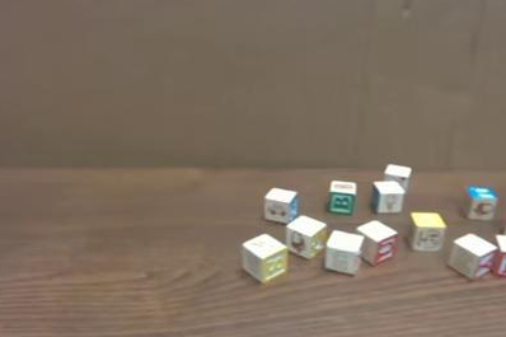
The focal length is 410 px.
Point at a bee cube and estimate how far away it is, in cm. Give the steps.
Position in the image: (469, 258)
Edges: (452, 245), (491, 267)
Apparent size = √((491 − 452)² + (267 − 245)²) = 45 px
Real size ≈ 4.2 cm
Depth = focal length × real size / apparent size = 410 × 4.2 / 45 = 38.3 cm
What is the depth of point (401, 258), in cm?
42.9
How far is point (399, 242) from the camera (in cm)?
45.6
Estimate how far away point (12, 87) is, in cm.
55.3
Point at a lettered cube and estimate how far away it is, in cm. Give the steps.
Position in the image: (263, 248)
Edges: (243, 268), (285, 247)
Apparent size = √((285 − 243)² + (268 − 247)²) = 47 px
Real size ≈ 4.6 cm
Depth = focal length × real size / apparent size = 410 × 4.6 / 47 = 40.1 cm
